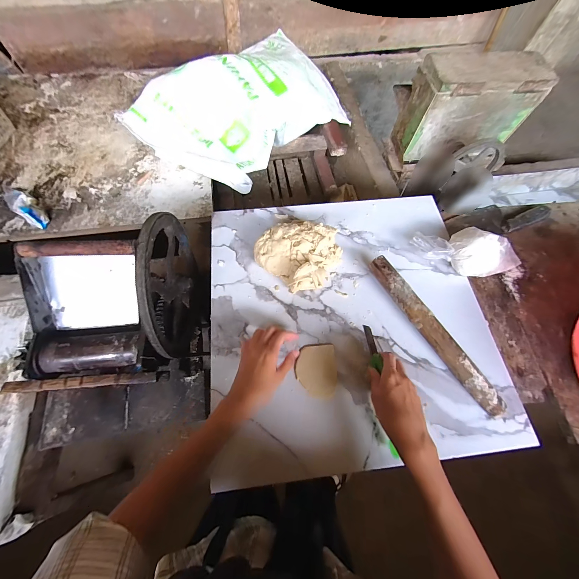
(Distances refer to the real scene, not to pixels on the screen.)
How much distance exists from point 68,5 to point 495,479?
9.205 ft

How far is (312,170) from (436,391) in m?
0.989

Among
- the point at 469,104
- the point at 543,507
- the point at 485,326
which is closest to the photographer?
the point at 485,326

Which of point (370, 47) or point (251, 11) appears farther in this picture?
point (370, 47)

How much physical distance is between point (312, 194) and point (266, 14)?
749mm

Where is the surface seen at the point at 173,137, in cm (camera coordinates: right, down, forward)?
(-37.0, -48.6, 82.5)

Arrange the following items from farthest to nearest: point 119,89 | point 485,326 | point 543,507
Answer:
point 543,507 → point 119,89 → point 485,326

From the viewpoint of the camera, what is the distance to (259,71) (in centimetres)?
78.9

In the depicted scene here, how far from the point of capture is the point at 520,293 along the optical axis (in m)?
0.504

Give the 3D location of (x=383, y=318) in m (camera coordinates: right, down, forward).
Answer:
(0.170, 0.053, 0.466)

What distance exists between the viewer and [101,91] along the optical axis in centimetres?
100.1

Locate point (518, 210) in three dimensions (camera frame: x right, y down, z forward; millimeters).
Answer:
(508, -175, 573)

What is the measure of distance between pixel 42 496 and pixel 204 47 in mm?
1620

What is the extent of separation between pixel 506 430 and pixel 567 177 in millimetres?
2103

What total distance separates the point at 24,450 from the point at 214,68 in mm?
1102

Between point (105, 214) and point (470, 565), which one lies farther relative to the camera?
point (105, 214)

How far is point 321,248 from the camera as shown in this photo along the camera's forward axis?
0.471 meters

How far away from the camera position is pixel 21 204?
73.5 cm

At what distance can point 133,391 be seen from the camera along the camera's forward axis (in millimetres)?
615

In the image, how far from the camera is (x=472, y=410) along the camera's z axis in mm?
412

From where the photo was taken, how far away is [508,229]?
55.8 centimetres

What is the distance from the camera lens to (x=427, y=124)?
2.467 ft
